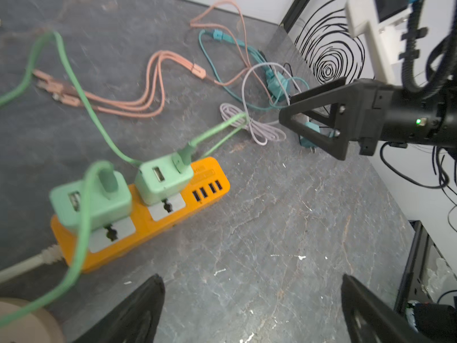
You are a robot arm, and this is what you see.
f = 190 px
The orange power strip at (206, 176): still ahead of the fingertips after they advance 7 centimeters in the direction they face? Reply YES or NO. YES.
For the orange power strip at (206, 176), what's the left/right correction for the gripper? 5.3 centimeters left.
